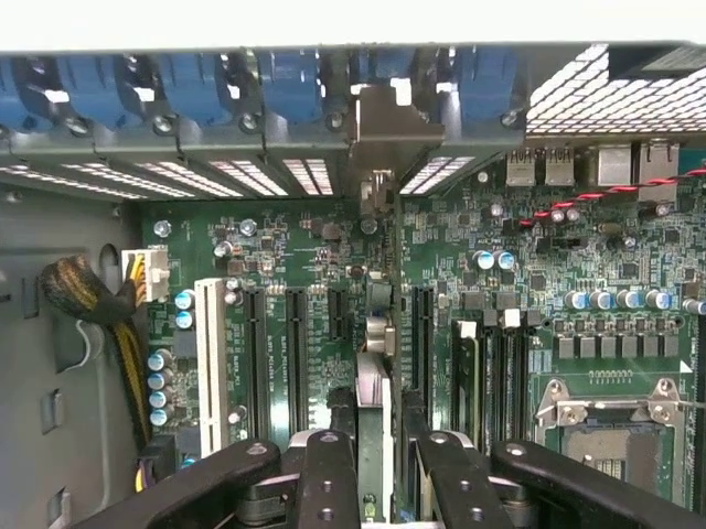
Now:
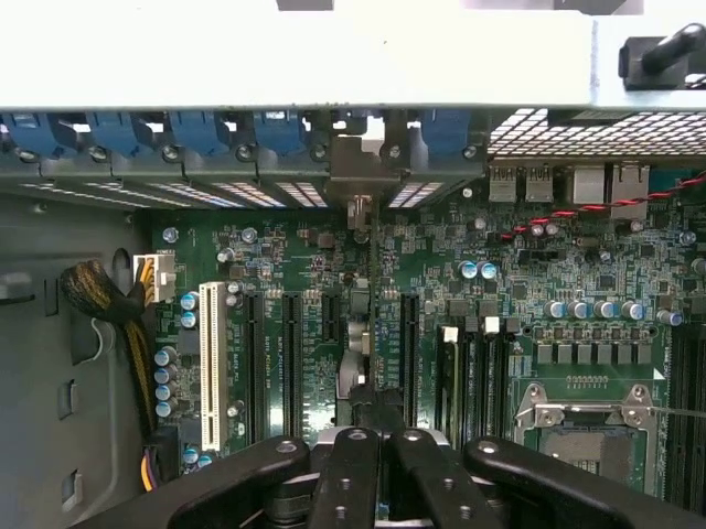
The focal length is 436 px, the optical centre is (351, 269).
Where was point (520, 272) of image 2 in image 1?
[538, 262]
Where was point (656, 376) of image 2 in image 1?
[683, 369]
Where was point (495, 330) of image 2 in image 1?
[516, 323]
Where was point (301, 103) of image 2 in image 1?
[330, 43]
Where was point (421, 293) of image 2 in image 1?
[435, 286]
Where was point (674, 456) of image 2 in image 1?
[702, 453]
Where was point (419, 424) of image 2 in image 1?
[436, 426]
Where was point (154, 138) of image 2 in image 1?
[144, 108]
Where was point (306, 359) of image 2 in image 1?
[311, 360]
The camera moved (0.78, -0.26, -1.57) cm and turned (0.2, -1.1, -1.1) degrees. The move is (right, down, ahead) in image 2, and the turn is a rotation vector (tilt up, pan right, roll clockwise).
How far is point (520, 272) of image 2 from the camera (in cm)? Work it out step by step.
Same point in image 1: (538, 262)
Lens distortion: small
With the camera's turn undone = (538, 262) rotated by (-0.2, 1.1, 1.1) degrees = (548, 267)
Disparity in x = 548 - 520 = 28 px
Pixels from centre = 548 - 351 = 197 px
Depth = (focal length * move right - pixels from centre * move ahead) / disparity = (436 * 0.78 - 197 * (-1.57)) / 28 = (340.08 - (-309.29)) / 28 = 649.37 / 28 = 23.2 cm
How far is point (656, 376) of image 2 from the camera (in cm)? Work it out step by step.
Same point in image 1: (683, 369)
Lens distortion: small
With the camera's turn undone = (683, 369) rotated by (-0.2, 1.1, 1.1) degrees = (695, 379)
Disparity in x = 695 - 656 = 39 px
Pixels from centre = 695 - 351 = 344 px
Depth = (focal length * move right - pixels from centre * move ahead) / disparity = (436 * 0.78 - 344 * (-1.57)) / 39 = (340.08 - (-540.08)) / 39 = 880.16 / 39 = 22.6 cm
